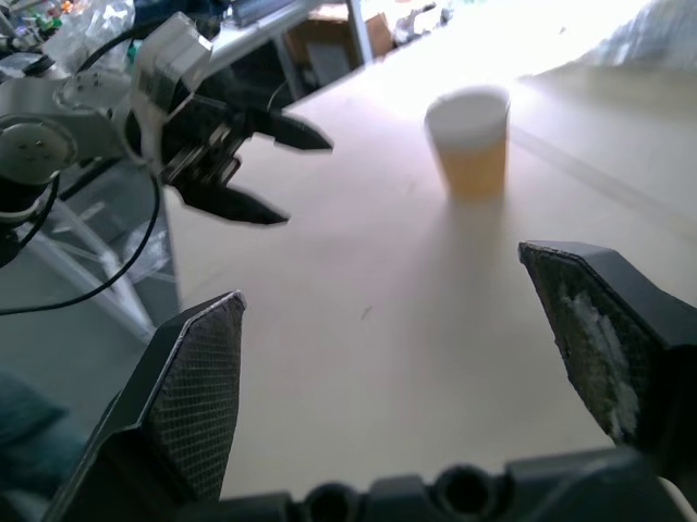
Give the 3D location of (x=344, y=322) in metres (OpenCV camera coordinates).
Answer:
(0.001, 0.050, 0.346)

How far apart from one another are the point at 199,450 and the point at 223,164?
27.9 centimetres

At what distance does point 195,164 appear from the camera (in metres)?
0.303

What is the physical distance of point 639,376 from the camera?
6.3 cm

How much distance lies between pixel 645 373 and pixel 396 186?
1.345 ft

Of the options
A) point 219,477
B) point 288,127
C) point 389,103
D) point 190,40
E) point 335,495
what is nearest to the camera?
point 335,495

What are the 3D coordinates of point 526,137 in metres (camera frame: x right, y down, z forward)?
(0.202, -0.136, 0.469)

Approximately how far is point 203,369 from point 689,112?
54.6cm

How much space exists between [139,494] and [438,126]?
1.199 ft

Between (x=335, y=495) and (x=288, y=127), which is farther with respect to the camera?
(x=288, y=127)

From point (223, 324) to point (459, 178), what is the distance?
13.52 inches

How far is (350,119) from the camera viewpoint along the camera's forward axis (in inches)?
23.33

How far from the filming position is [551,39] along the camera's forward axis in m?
0.547

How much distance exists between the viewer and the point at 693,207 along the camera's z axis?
34.9cm

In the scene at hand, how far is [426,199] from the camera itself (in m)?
0.433

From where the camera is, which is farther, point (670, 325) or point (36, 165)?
point (36, 165)

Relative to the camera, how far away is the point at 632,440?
66 millimetres

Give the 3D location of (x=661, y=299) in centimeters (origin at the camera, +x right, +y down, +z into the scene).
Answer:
(4.9, 0.6, 6.5)

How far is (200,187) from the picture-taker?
31.5 cm

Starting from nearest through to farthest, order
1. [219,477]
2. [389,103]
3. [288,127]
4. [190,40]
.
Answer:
[219,477]
[190,40]
[288,127]
[389,103]

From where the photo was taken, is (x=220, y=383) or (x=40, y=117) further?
(x=40, y=117)

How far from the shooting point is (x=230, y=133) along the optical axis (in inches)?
12.41
